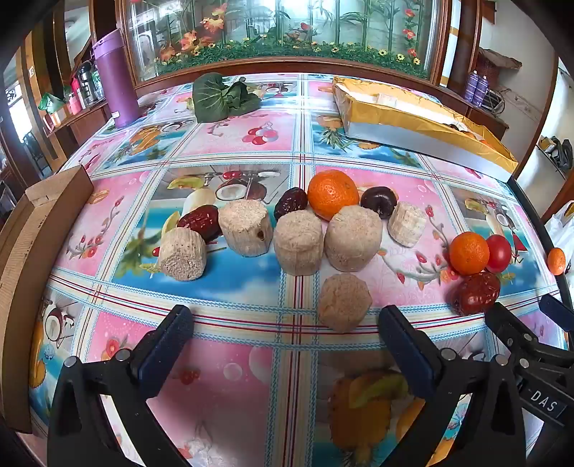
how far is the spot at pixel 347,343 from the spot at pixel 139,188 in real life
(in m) 0.221
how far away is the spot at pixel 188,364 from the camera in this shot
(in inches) 3.7
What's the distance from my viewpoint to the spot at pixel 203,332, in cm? 10.6
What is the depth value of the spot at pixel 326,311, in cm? 10.1
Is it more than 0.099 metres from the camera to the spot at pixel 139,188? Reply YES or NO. YES.
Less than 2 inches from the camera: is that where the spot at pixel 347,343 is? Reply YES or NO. NO.
